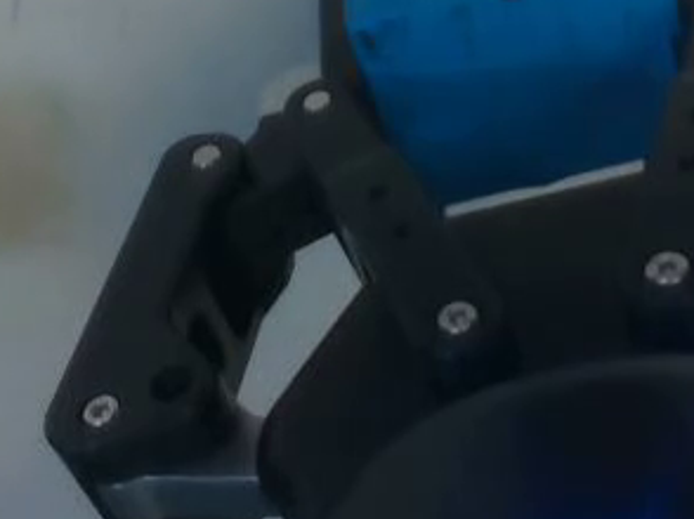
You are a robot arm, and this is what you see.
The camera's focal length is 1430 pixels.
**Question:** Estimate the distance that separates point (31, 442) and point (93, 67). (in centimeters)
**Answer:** 13.0 cm

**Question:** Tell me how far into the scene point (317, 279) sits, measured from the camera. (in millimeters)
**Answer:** 357 mm

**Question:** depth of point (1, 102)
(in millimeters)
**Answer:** 318 mm

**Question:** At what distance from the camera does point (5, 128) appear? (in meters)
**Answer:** 0.323 m

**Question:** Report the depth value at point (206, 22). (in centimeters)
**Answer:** 30.5 cm

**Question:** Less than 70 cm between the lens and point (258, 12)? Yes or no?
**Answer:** yes

